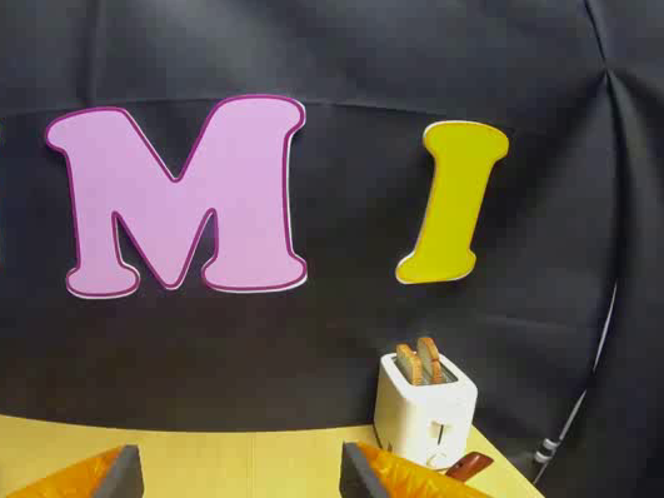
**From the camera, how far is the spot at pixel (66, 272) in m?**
About 0.485 m.

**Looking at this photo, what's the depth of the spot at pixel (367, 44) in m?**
It's about 0.508 m away.

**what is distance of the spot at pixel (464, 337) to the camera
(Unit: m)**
Roughly 0.689 m from the viewpoint.

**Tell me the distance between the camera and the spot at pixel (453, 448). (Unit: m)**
Close to 0.527 m.

